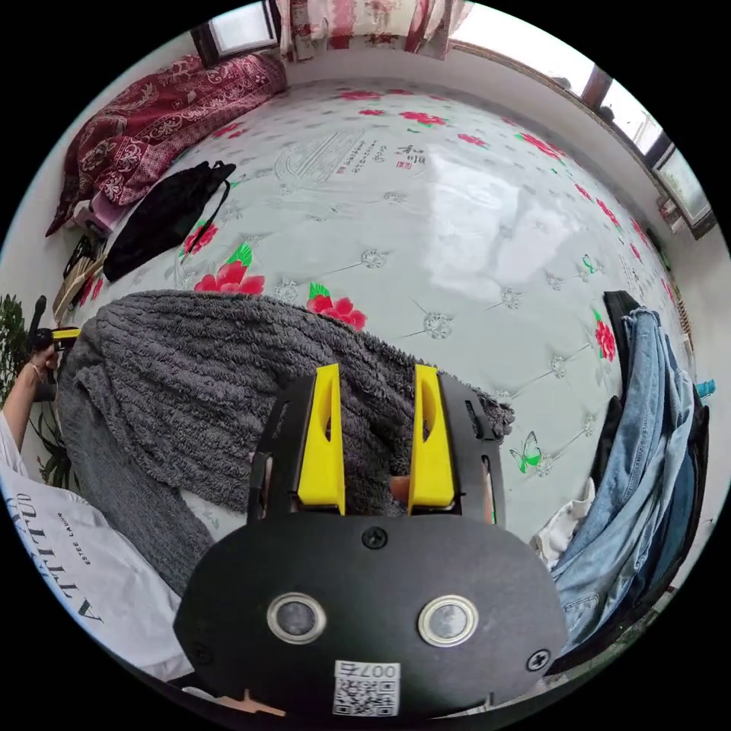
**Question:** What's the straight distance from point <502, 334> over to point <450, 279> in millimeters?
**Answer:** 98 millimeters.

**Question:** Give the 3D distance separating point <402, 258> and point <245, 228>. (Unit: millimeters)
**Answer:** 269 millimeters.

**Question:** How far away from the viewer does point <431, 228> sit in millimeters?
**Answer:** 264 millimeters.

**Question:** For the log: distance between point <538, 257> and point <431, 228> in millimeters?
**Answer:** 197 millimeters.

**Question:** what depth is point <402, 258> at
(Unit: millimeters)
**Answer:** 256 millimeters.

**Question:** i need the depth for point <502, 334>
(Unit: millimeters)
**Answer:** 239 millimeters.

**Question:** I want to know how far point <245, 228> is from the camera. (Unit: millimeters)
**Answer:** 275 millimeters.

